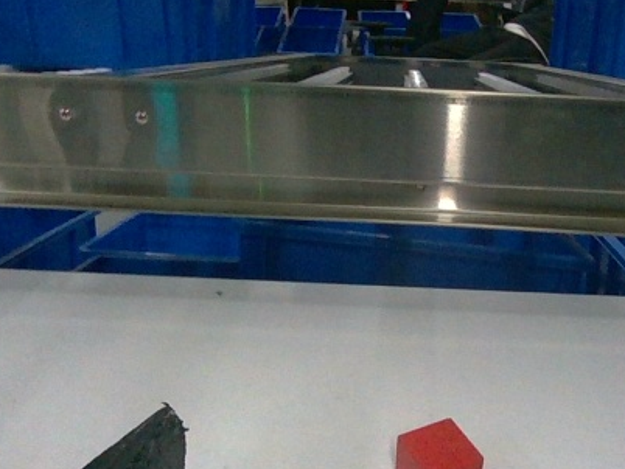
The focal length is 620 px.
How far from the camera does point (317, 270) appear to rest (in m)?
0.839

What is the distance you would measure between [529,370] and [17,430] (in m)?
0.346

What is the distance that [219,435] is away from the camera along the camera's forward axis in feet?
1.282

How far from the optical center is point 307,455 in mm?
370

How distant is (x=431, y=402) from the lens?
0.410 m

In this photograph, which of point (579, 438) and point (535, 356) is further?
point (535, 356)

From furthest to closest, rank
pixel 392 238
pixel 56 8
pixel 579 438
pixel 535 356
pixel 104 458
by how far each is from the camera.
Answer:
pixel 56 8 > pixel 392 238 > pixel 535 356 > pixel 579 438 > pixel 104 458

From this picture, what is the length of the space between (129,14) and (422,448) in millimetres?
836

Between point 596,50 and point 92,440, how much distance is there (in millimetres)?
940

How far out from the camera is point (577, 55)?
3.481 ft

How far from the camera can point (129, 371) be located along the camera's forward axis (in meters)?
0.455

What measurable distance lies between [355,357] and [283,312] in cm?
8.4

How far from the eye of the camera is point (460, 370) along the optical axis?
1.451 ft

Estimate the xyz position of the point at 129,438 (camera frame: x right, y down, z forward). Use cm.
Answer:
(-2.6, 3.0, 9.1)

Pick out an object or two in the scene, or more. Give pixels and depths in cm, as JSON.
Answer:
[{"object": "magnetic block", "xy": [437, 468], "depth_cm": 30.7}, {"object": "white table", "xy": [266, 375], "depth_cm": 44.4}]

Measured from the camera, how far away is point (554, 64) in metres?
1.175

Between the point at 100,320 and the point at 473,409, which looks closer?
the point at 473,409

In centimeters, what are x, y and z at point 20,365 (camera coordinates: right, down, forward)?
(-20.8, 9.5, 46.7)
